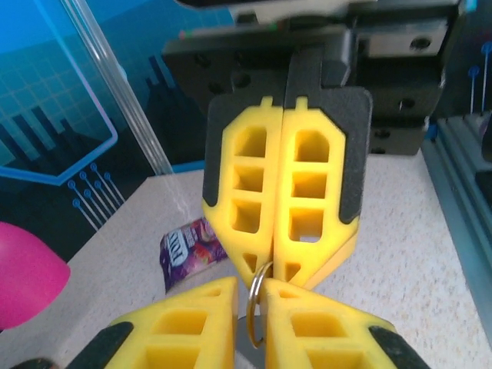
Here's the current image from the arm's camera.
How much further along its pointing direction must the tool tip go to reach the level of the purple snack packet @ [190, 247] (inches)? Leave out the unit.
12.6
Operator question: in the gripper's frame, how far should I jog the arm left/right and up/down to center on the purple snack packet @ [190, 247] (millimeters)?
left 99 and down 244
